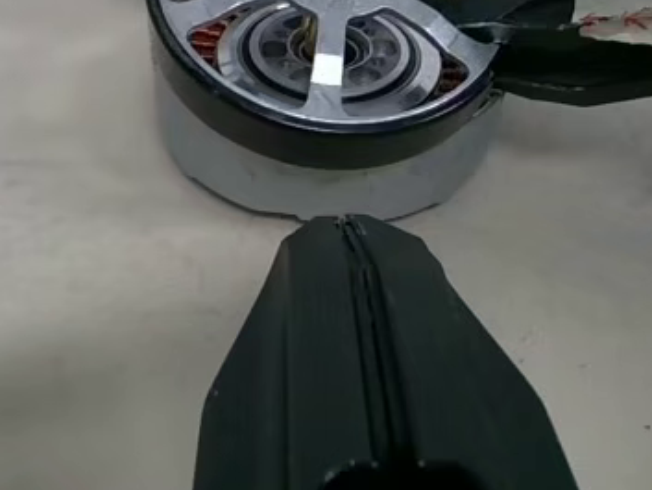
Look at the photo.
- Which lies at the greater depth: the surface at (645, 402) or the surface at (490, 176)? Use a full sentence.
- Of the surface at (645, 402) and the surface at (490, 176), the camera is farther from the surface at (490, 176).
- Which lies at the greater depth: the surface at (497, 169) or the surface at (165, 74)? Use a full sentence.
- Of the surface at (497, 169) and the surface at (165, 74), the camera is farther from the surface at (497, 169).
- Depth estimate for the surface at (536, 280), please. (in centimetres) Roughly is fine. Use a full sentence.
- Measured from the camera, the surface at (536, 280) is 18 cm away.
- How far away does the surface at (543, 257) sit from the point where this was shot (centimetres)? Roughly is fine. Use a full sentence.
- In camera coordinates, the surface at (543, 257) has a depth of 18 cm.
